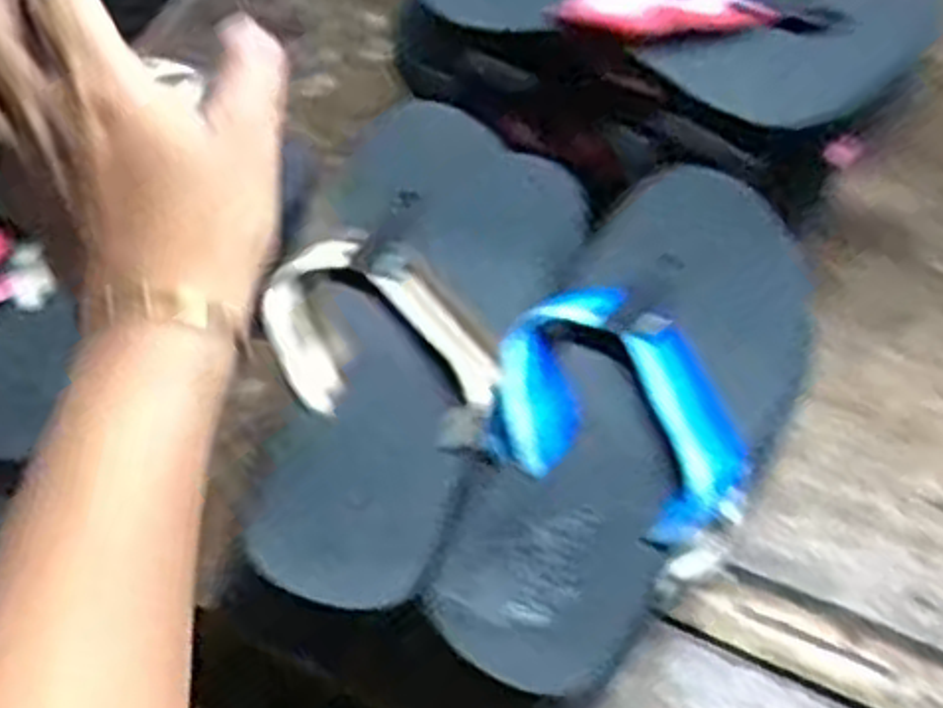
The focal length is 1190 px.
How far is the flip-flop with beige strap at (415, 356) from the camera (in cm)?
50.5
